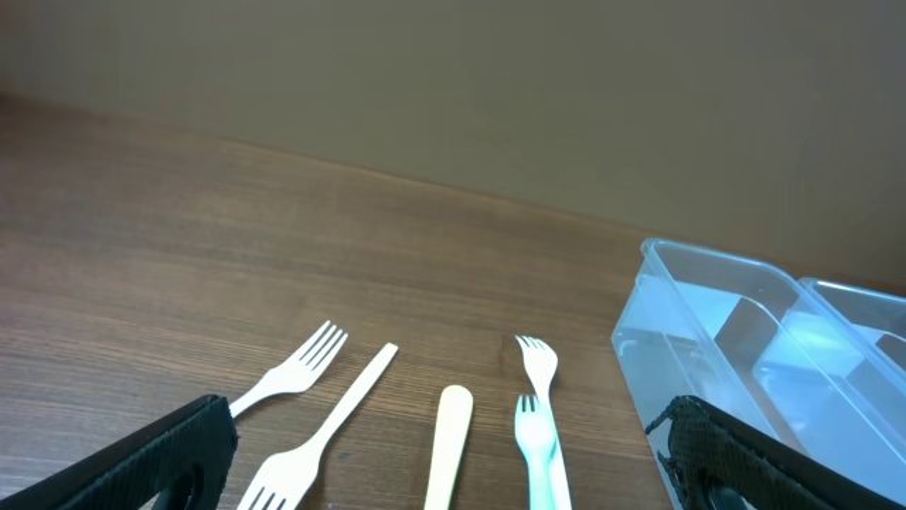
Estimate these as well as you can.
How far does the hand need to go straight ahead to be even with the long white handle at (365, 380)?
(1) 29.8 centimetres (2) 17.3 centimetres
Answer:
2
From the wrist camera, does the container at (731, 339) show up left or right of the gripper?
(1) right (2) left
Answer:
1
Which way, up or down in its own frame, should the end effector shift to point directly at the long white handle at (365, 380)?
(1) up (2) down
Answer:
2
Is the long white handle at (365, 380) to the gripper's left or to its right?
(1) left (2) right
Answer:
1
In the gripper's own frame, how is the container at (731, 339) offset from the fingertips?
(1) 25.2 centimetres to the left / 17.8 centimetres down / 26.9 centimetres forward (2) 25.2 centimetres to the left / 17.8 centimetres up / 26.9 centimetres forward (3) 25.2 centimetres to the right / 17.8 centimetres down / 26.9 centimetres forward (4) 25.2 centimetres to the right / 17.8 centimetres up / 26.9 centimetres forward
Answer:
3
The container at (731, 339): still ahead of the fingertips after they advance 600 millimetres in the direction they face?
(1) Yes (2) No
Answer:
2
